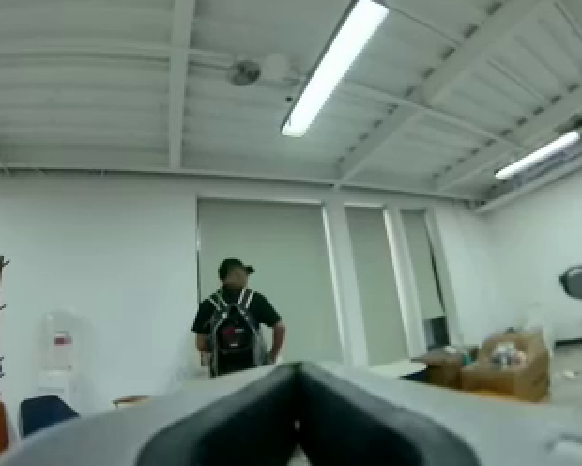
Okay, the spot at pixel 498,194 versus the spot at pixel 214,70: which one's closer to the camera? Use a full sentence.
Comparing how far the spot at pixel 498,194 and the spot at pixel 214,70 are from the camera, the nearer is the spot at pixel 214,70.
Okay, the spot at pixel 258,307 versus the spot at pixel 291,155: which one's closer to the camera? Use a full sentence.
Comparing how far the spot at pixel 258,307 and the spot at pixel 291,155 are from the camera, the nearer is the spot at pixel 258,307.
Okay, the spot at pixel 286,292 versus the spot at pixel 74,369: which one's closer to the camera? Use a full sentence.
Comparing how far the spot at pixel 286,292 and the spot at pixel 74,369 are from the camera, the nearer is the spot at pixel 74,369.
Need depth of the spot at pixel 310,115 from the camera. Measure in meters. Round it. Use a full sentence.
The camera depth at the spot at pixel 310,115 is 1.9 metres.
need distance the spot at pixel 286,292 to the spot at pixel 74,369
Measure in meters. Round it. Use a full sentence.
The actual distance between the spot at pixel 286,292 and the spot at pixel 74,369 is close to 2.2 metres.
